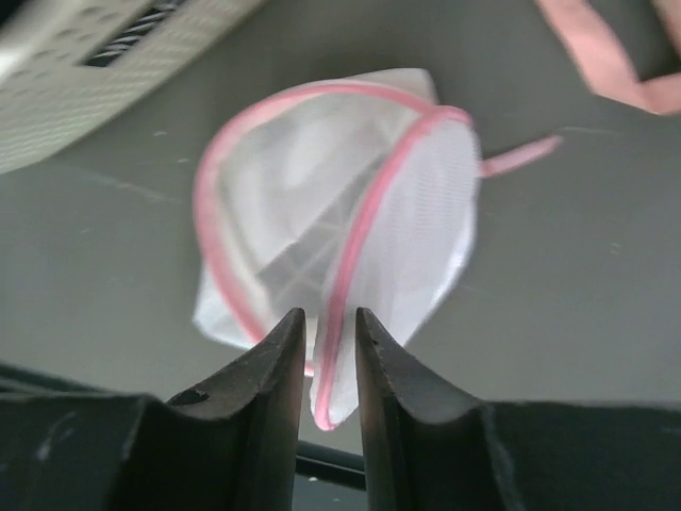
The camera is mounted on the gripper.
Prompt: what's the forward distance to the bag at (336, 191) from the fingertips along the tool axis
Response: 9.5 centimetres.

